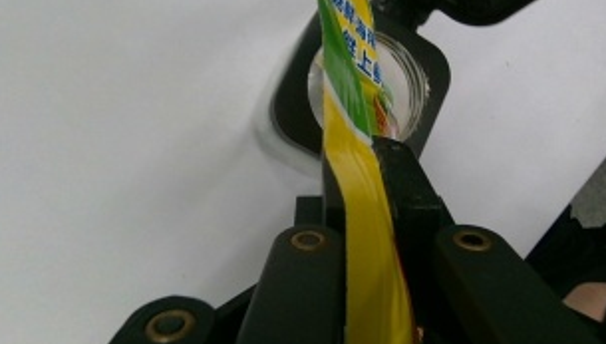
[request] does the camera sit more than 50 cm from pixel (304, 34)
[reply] No.
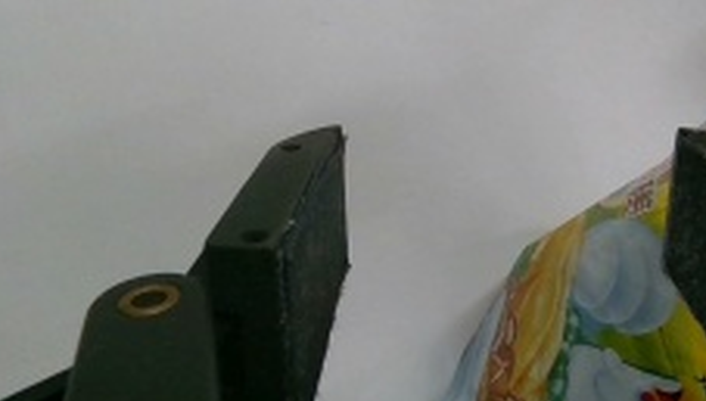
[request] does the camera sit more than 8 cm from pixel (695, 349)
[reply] Yes.
